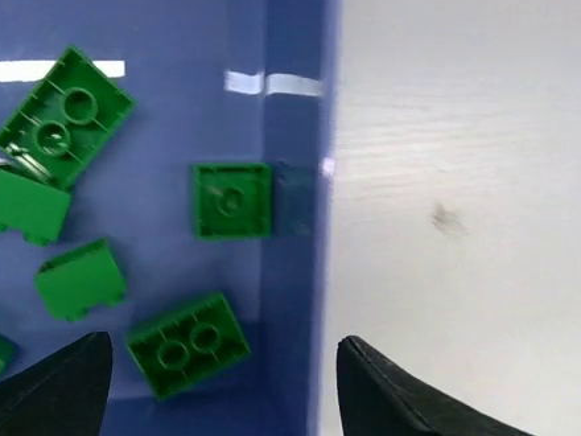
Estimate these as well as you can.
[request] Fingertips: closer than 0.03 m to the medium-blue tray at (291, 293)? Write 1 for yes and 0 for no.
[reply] 0
